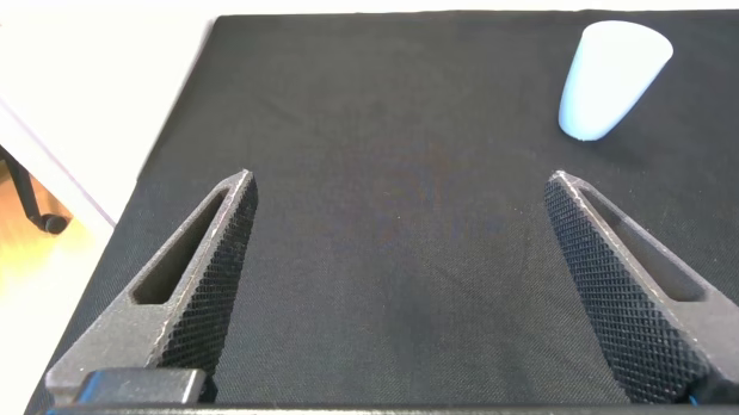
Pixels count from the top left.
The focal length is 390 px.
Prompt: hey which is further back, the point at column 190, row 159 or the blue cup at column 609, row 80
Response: point at column 190, row 159

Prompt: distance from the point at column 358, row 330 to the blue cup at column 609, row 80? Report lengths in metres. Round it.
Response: 0.32

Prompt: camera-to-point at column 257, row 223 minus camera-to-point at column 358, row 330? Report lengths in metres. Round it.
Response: 0.06

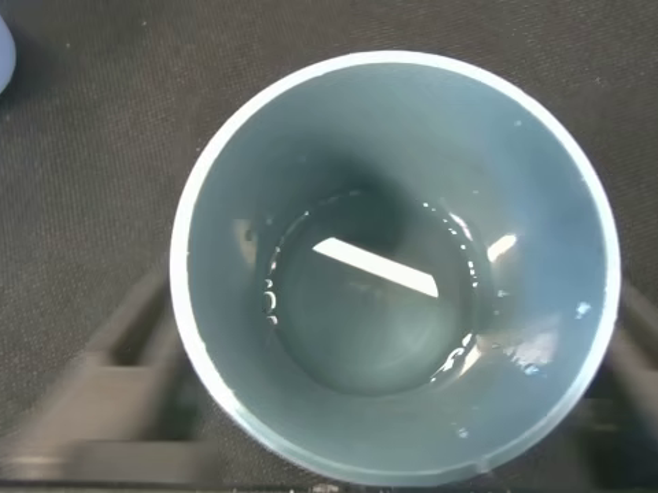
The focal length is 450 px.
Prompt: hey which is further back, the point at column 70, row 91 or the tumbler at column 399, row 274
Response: point at column 70, row 91

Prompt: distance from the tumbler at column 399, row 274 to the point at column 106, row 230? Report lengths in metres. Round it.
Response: 0.11

